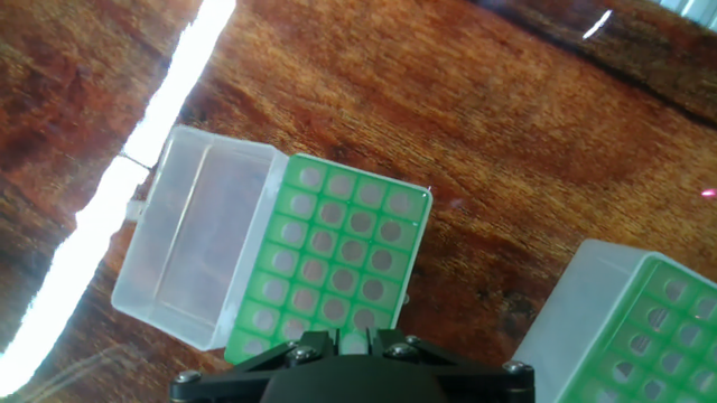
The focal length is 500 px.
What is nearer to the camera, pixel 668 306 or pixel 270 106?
pixel 668 306

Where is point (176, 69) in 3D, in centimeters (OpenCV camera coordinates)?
(-16.0, -10.9, 43.8)

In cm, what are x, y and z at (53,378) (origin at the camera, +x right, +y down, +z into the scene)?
(-28.0, 16.5, 46.0)

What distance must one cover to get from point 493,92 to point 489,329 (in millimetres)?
188

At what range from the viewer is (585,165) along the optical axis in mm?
391

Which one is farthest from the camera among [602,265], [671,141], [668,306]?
[671,141]

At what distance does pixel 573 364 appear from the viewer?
280mm

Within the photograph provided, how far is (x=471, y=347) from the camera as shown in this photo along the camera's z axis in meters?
0.407

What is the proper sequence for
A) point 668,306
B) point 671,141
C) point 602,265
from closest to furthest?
point 668,306, point 602,265, point 671,141

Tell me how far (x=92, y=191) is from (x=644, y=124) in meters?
0.460

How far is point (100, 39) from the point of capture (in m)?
0.447

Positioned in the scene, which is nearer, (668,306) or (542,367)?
(668,306)

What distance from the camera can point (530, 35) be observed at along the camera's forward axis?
0.396m

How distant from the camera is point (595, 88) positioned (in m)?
0.389

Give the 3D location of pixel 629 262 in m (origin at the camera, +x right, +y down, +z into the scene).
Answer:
(0.148, 0.036, 0.282)

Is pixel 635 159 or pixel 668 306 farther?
pixel 635 159

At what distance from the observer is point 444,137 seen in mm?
406

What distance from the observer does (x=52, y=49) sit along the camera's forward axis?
1.489ft

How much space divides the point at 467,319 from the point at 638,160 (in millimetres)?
178

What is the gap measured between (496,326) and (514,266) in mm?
49

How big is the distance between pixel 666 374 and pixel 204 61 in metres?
0.397

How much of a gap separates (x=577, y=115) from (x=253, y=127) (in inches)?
10.25

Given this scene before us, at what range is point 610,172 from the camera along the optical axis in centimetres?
38.9
